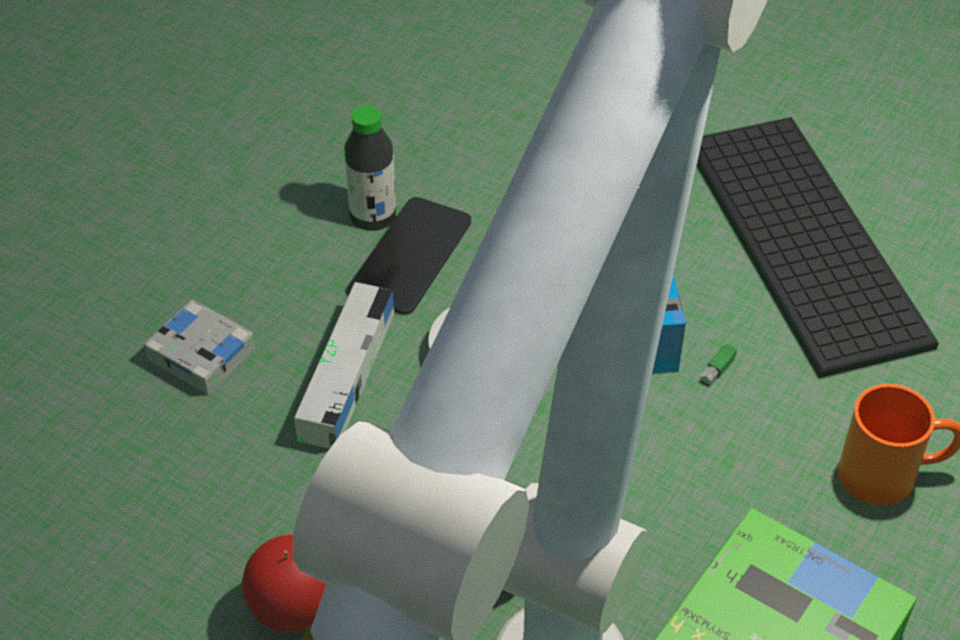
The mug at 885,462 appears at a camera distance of 1.46 metres.
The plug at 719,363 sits 1.60 metres from the camera.
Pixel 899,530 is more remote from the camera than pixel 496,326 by 0.65 metres.
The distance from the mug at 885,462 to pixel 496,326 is 0.72 metres.
